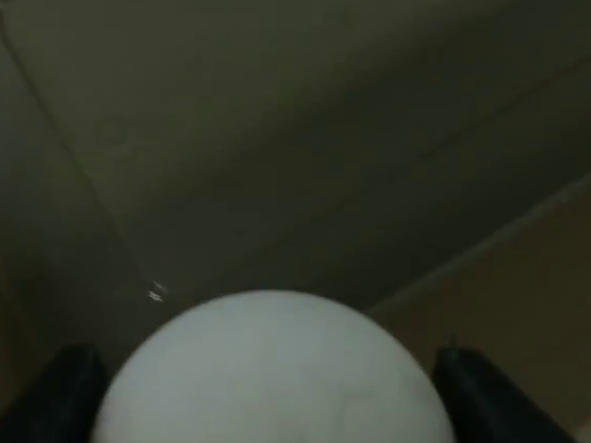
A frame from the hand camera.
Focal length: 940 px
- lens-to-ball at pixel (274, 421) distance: 89 mm
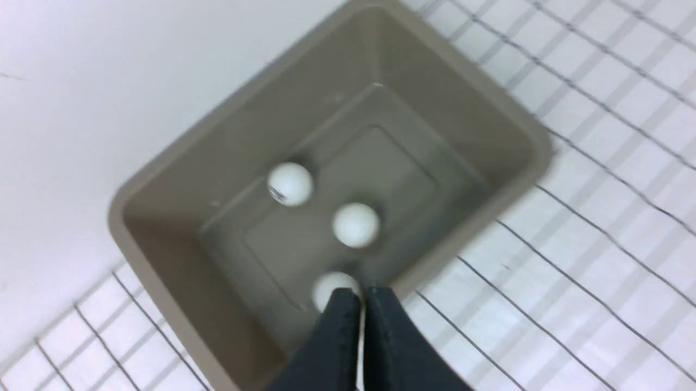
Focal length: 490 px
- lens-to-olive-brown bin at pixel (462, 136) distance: 440 mm
